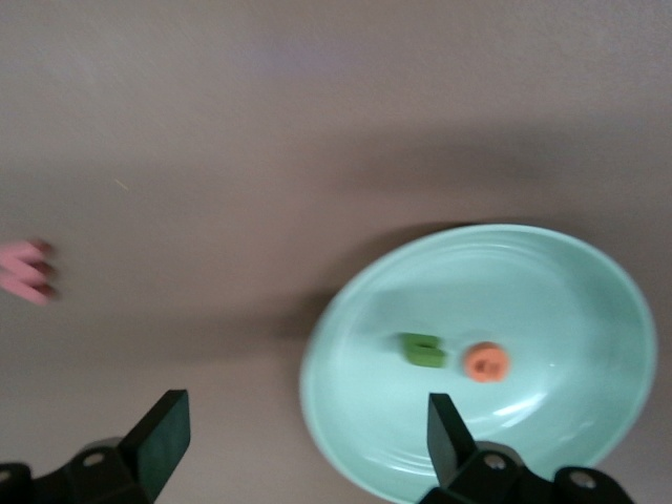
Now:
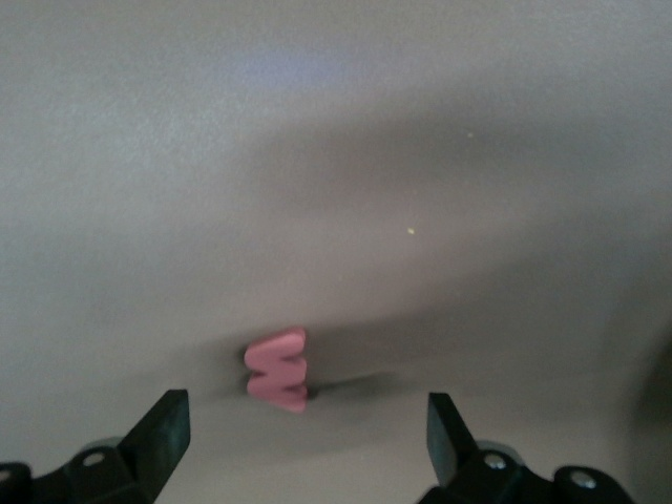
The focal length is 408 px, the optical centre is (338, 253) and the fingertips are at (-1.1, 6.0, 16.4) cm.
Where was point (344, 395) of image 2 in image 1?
[80, 299]
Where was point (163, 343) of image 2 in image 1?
out of view
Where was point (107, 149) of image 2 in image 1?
out of view
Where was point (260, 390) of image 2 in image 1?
[9, 284]
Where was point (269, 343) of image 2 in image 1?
[16, 250]
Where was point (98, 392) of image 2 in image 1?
out of view
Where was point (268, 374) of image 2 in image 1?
[15, 273]
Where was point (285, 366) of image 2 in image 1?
[30, 269]
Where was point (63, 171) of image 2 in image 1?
out of view
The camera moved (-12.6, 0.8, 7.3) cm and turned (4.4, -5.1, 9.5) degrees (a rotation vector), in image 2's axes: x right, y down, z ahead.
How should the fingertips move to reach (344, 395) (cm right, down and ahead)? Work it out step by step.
In image 1: (80, 299)
Lens distortion: small
Corrected for the turn = (80, 299) rotated by (-4.4, 5.1, -9.5) degrees = (138, 366)
Disparity in x = 138 - 344 = -206 px
Pixels from centre = 138 - 338 = -200 px
Depth = (focal length * move right - pixels from centre * move ahead) / disparity = (408 * (-12.6) - (-200) * 7.3) / (-206) = (-5140.8 - (-1460)) / (-206) = -3680.8 / (-206) = 17.9 cm
Right of the camera = (x - centre x) * depth / focal length = (344 - 338) * 17.9 / 408 = 0.3 cm
Down from the camera = (y - centre y) * depth / focal length = (395 - 253) * 17.9 / 408 = 6.2 cm
From the fingertips = (right, down, depth) - fingertips = (0.3, 6.2, 17.9) - (-1.1, 6.0, 16.4) = (1.4, 0.2, 1.5) cm
Between the fingers? maybe
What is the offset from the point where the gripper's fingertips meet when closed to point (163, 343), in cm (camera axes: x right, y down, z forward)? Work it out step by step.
In image 1: out of view, so can't triangulate
Estimated depth: about 16.9 cm
Right of the camera = (x - centre x) * depth / focal length = (163 - 338) * 16.9 / 408 = -7.2 cm
Down from the camera = (y - centre y) * depth / focal length = (343 - 253) * 16.9 / 408 = 3.7 cm
From the fingertips = (right, down, depth) - fingertips = (-7.2, 3.7, 16.9) - (-1.1, 6.0, 16.4) = (-6.1, -2.3, 0.5) cm
Between the fingers? no
